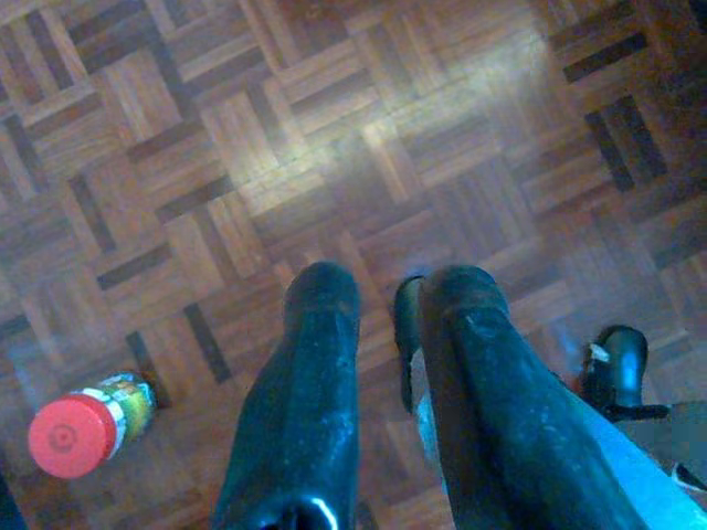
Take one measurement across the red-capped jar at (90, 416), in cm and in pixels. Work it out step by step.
True size ≈ 9.8 cm
Edges: (77, 390), (111, 458)
Size in the image = sqrt((111 - 77)^2 + (458 - 390)^2) = 76 px
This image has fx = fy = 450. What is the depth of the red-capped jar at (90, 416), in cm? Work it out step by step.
Depth = focal length * true size / size in the image = 450 * 9.8 / 76 = 58.0 cm
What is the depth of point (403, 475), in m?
0.666
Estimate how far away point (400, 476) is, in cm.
66.6
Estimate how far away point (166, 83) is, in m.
0.680
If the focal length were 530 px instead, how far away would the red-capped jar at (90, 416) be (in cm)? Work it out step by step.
Depth = focal length * true size / size in the image = 530 * 9.8 / 76 = 68.3 cm
